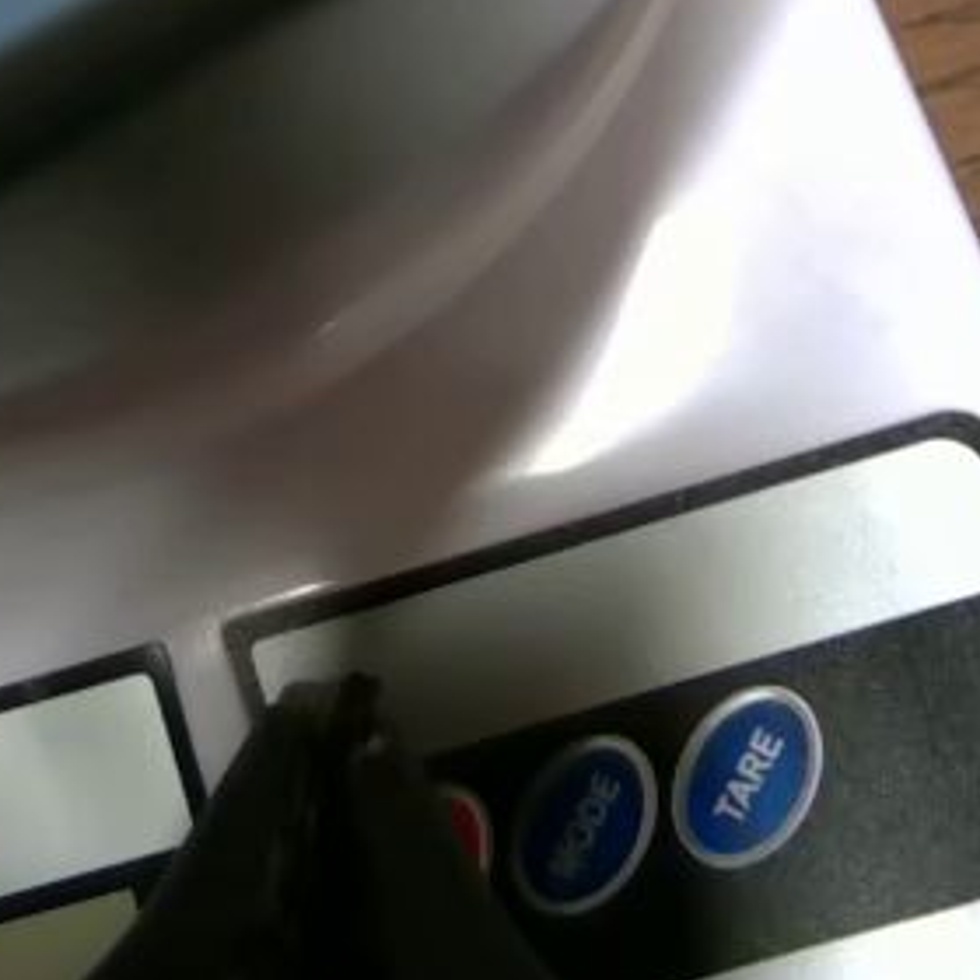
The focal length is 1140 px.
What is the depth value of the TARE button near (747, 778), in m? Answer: approximately 0.094m
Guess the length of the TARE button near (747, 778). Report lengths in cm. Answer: approximately 1.5cm
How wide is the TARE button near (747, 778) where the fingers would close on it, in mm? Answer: approximately 11mm
